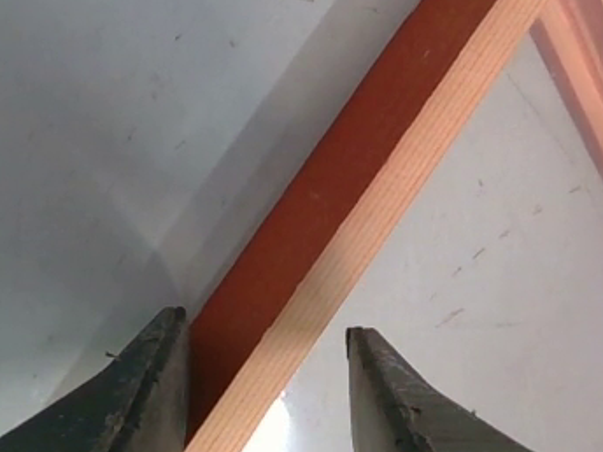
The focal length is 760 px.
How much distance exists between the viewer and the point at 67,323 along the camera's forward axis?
0.446 ft

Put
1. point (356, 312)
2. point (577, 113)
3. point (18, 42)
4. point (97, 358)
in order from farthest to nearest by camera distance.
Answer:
point (577, 113) > point (356, 312) > point (97, 358) > point (18, 42)

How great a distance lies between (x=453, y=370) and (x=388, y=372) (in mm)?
120

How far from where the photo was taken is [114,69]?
0.126 meters

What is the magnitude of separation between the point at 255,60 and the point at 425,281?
85 millimetres

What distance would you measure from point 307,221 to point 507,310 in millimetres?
104

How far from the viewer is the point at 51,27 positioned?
0.117 metres

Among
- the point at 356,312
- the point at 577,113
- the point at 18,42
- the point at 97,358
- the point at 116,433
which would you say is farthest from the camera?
the point at 577,113

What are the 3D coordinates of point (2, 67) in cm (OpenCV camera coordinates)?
(-4.6, -2.4, 11.4)

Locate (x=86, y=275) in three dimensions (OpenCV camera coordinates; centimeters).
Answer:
(-3.9, 0.9, 13.6)

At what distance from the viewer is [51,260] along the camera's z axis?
0.427 feet

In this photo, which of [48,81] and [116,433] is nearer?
[116,433]

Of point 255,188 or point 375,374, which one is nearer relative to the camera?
point 375,374

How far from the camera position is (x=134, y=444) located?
86mm

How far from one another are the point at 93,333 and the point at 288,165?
0.052 metres

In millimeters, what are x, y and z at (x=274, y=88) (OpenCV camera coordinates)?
(-6, -27, 149)

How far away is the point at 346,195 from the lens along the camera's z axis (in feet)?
0.505

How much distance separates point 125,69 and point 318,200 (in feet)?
0.160

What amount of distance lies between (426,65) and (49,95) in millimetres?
78

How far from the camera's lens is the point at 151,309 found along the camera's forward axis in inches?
5.80

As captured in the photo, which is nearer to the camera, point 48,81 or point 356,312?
point 48,81

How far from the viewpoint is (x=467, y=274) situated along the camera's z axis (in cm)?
21.3

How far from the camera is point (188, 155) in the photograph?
0.141 m
